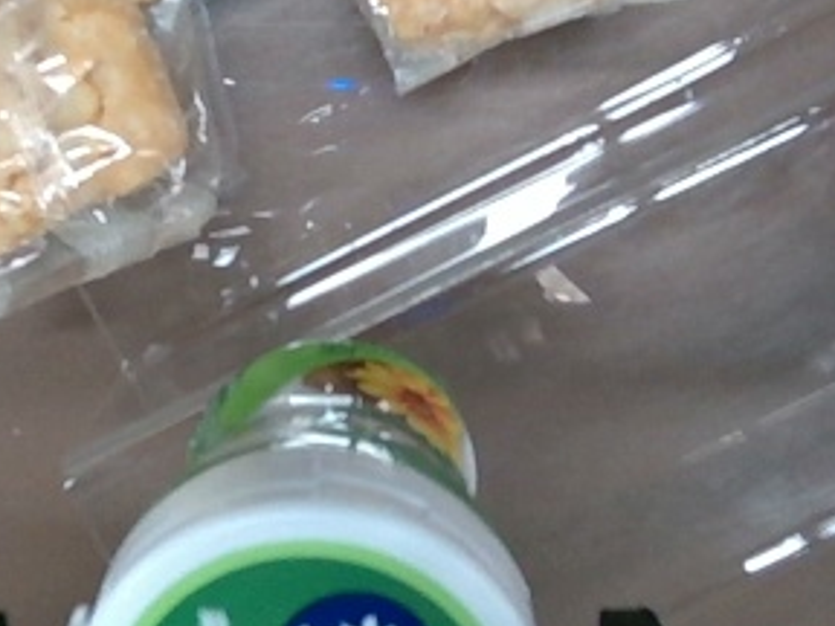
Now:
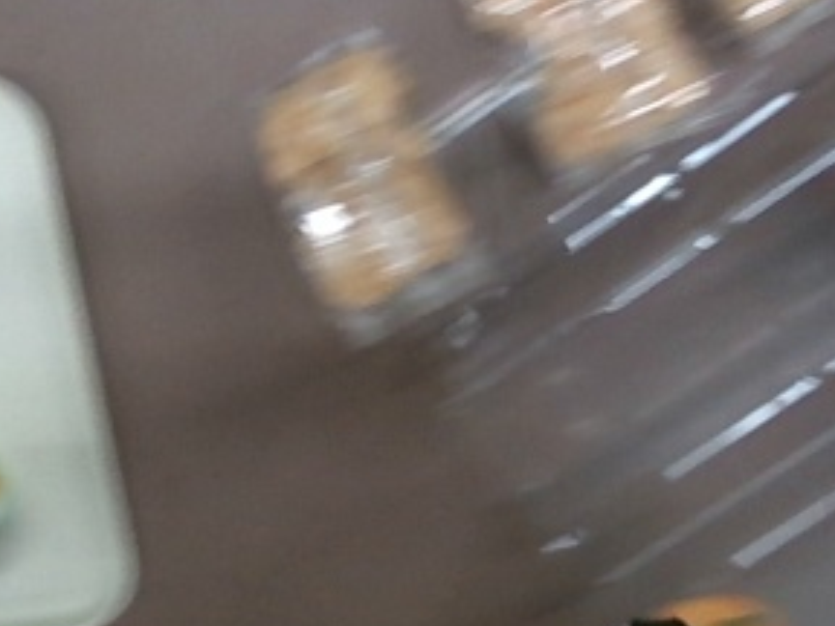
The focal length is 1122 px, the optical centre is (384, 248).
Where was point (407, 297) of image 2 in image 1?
[68, 247]
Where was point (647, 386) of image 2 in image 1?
[531, 503]
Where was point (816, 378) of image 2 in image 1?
[828, 534]
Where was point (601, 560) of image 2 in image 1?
out of view
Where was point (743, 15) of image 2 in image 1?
out of view
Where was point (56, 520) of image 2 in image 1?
out of view
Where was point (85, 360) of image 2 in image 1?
out of view
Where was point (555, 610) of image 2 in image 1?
out of view
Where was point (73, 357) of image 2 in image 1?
out of view
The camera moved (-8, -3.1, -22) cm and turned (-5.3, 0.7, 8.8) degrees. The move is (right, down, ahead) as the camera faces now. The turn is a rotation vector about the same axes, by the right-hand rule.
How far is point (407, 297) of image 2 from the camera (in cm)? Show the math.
Same point in image 1: (68, 247)
Lens distortion: small
With the camera's turn undone = (68, 247) rotated by (5.3, -0.7, -8.8) degrees = (48, 193)
Disparity in x = 48 - 407 = -359 px
Pixels from centre = 48 - 384 = -336 px
Depth = (focal length × move right - pixels from centre × move ahead) / disparity = (1122 × (-8) - (-336) × (-22)) / (-359) = (-8976 - 7392) / (-359) = -16368 / (-359) = 45.6 cm
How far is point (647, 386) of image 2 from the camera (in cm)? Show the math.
Same point in image 1: (531, 503)
Lens distortion: small
With the camera's turn undone = (531, 503) rotated by (5.3, -0.7, -8.8) degrees = (544, 372)
Disparity in x = 544 - 647 = -103 px
Pixels from centre = 544 - 384 = 160 px
Depth = (focal length × move right - pixels from centre × move ahead) / disparity = (1122 × (-8) - 160 × (-22)) / (-103) = (-8976 - (-3520)) / (-103) = -5456 / (-103) = 53.0 cm
